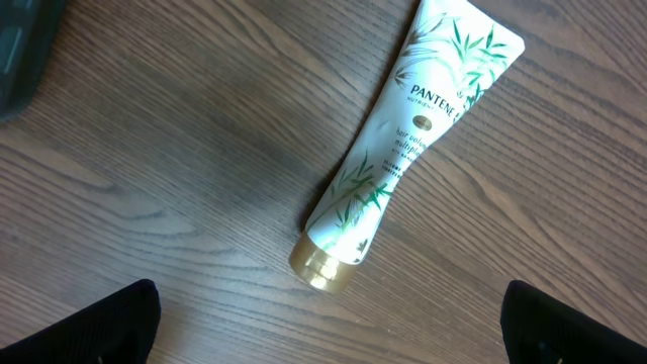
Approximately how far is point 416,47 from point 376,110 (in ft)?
0.153

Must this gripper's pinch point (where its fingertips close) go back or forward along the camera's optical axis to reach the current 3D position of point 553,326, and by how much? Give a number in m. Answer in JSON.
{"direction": "back", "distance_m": 0.025}

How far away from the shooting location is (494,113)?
0.248m

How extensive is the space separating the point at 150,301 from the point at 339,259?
0.477ft

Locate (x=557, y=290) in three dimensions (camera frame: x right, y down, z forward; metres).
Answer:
(0.219, 0.102, 0.306)

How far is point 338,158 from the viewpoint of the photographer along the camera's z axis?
0.251 meters

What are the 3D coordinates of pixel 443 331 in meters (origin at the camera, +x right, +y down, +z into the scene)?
(0.113, 0.142, 0.312)

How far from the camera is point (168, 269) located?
0.272 metres

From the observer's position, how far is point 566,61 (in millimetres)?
239

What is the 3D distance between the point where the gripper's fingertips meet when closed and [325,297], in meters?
0.207

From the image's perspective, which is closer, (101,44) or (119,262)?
(101,44)

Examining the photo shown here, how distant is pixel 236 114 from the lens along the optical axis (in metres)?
0.236

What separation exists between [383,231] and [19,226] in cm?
28.6

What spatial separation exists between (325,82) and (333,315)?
7.98 inches

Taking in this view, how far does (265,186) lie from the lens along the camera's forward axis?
10.01 inches

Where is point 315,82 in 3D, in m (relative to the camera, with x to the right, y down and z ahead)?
(-0.006, -0.071, 0.232)

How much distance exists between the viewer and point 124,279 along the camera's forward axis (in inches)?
10.71

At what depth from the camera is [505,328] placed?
0.287ft

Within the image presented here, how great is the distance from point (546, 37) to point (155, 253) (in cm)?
34.0

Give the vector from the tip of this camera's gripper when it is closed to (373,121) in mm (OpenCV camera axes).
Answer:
(35, -75, 131)

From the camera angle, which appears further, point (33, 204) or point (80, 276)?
point (80, 276)

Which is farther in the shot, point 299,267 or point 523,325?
point 299,267

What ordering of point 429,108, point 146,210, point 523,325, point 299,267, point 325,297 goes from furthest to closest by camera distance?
point 325,297 → point 146,210 → point 299,267 → point 429,108 → point 523,325

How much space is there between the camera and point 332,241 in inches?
8.53

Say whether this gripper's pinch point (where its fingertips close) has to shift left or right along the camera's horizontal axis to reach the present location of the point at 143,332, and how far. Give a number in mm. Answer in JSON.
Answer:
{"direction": "left", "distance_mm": 45}

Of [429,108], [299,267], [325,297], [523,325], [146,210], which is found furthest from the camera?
[325,297]

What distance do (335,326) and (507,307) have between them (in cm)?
23.9
